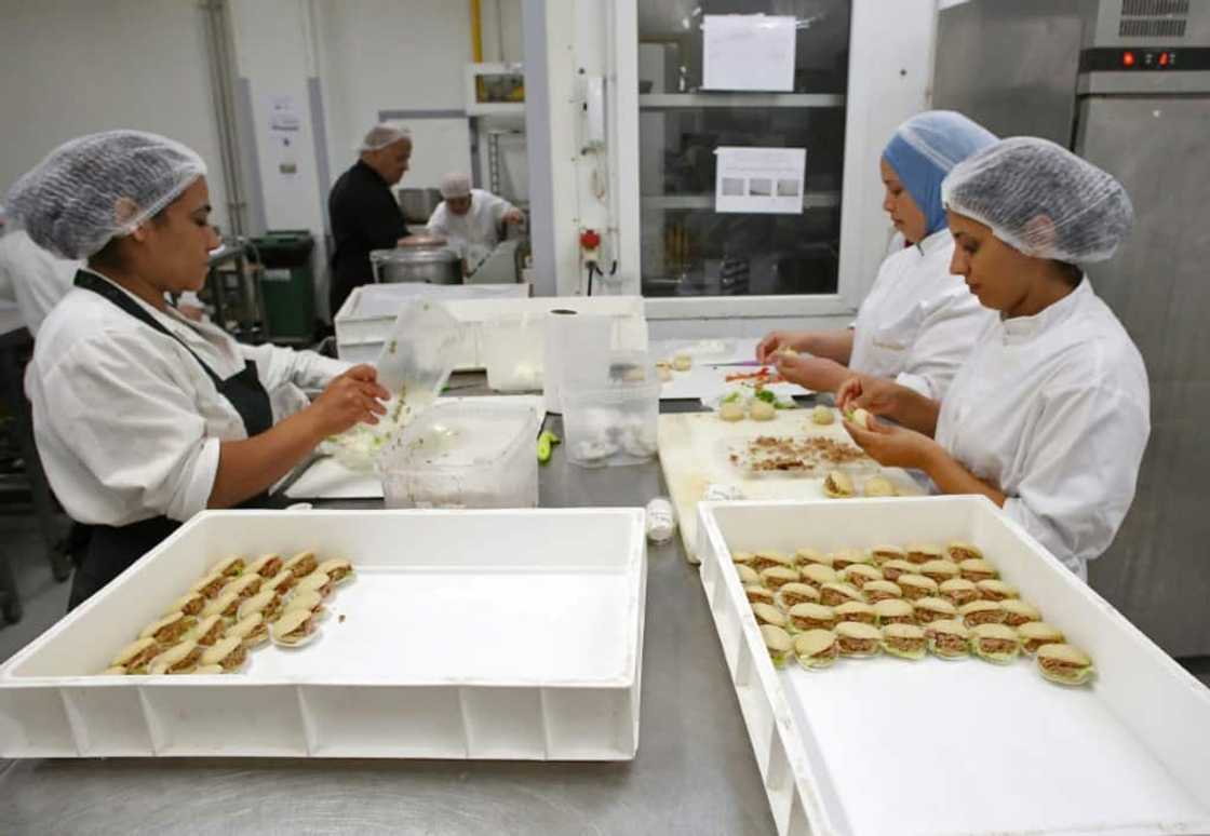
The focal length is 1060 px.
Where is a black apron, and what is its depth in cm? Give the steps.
Position in the image: (158, 527)
Edges: (70, 607), (193, 353)
Size in pixels = √((193 - 70)² + (607 - 353)²) = 282 px
Real size ≈ 55.1 cm
Depth = focal length · real size / size in pixels = 1060 · 55.1 / 282 = 207.1 cm
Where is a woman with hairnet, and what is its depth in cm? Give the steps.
Position in the image: (1031, 359)
Edges: (1027, 529), (1031, 140)
Size in pixels = √((1031 - 1027)² + (529 - 140)²) = 389 px
Real size ≈ 71.0 cm
Depth = focal length · real size / size in pixels = 1060 · 71.0 / 389 = 193.5 cm
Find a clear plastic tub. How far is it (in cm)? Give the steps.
Position in the image: (464, 459)
Edges: (379, 472), (533, 446)
Size in pixels = √((533 - 379)² + (472 - 446)²) = 156 px
Real size ≈ 30.4 cm
Depth = focal length · real size / size in pixels = 1060 · 30.4 / 156 = 206.6 cm
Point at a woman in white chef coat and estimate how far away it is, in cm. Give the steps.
Position in the image: (153, 363)
Edges: (92, 134), (198, 509)
Size in pixels = √((198 - 92)² + (509 - 134)²) = 390 px
Real size ≈ 74.7 cm
Depth = focal length · real size / size in pixels = 1060 · 74.7 / 390 = 203.0 cm
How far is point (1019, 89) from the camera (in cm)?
294.5
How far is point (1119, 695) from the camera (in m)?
1.49
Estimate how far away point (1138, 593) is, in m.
3.14
